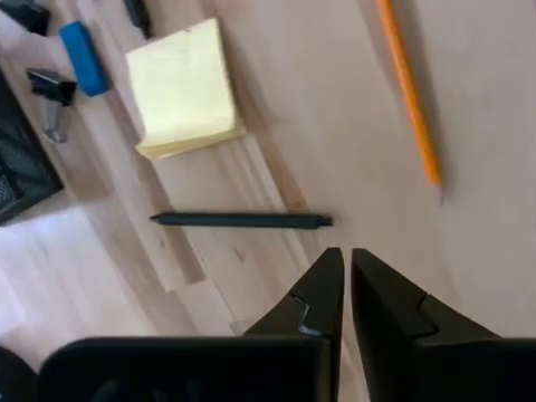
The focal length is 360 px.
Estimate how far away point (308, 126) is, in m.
0.233
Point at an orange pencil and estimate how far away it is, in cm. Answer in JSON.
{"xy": [408, 91], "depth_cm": 20.8}
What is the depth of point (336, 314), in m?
0.066
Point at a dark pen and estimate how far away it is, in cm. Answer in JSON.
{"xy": [239, 219], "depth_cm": 25.9}
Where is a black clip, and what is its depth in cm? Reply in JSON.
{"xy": [50, 83], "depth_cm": 26.8}
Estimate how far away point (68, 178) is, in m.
0.300
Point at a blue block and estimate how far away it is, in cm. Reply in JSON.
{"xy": [83, 56], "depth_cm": 26.0}
